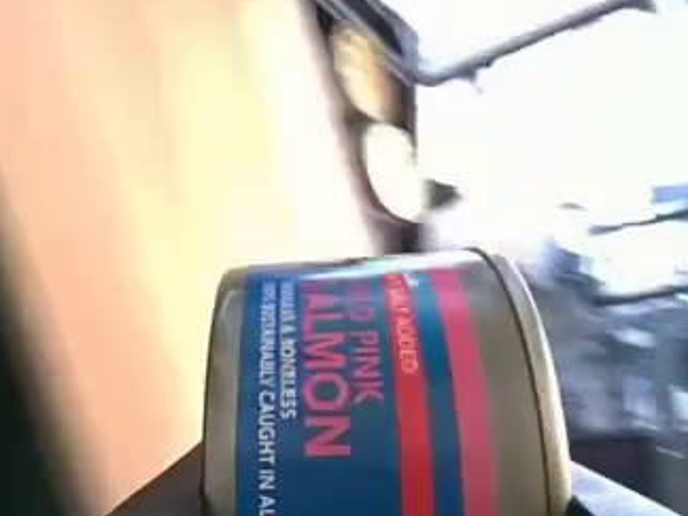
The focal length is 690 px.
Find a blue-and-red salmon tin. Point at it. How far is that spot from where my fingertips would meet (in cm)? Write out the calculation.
Where the fingertips would meet: pixel (379, 468), depth ≈ 10.9 cm
Blue-and-red salmon tin: pixel (387, 497), depth ≈ 7.8 cm
Ahead = object depth − fingertip depth = 7.8 − 10.9 = -3.1 cm
Right of the fingertips ≈ -0.2 cm
Down from the fingertips ≈ -0.2 cm
Straight-line distance = √(ahead² + right² + down²) = √((-3.1)² + (-0.2)² + (-0.2)²) = 3.1 cm
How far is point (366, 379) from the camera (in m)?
0.084
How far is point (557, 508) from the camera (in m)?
0.079
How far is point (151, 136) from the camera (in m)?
0.252
